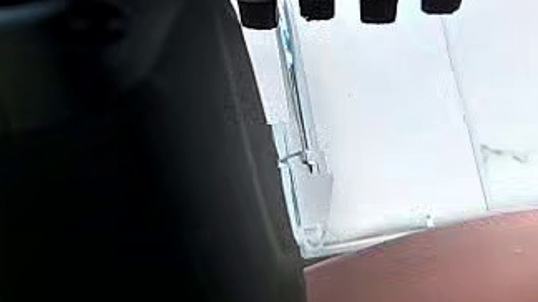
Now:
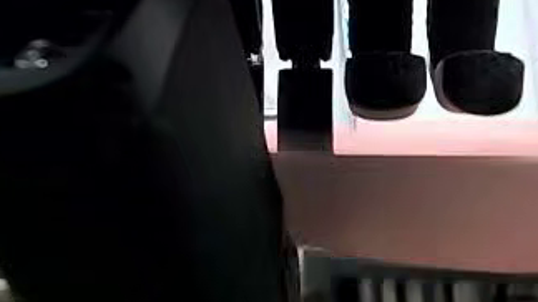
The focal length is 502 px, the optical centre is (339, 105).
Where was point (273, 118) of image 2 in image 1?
hidden
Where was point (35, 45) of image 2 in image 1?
on the gripper
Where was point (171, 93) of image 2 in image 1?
on the gripper
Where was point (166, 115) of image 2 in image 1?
on the gripper
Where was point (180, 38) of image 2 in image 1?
on the gripper
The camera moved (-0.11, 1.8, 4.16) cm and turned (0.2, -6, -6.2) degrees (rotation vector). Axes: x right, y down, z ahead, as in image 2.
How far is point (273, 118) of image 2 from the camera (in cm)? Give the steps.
Same point in image 1: hidden, so can't triangulate
Depth ≈ 13.2 cm
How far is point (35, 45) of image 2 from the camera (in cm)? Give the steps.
Same point in image 1: it moves with the camera, so can't triangulate
Depth ≈ 4.9 cm
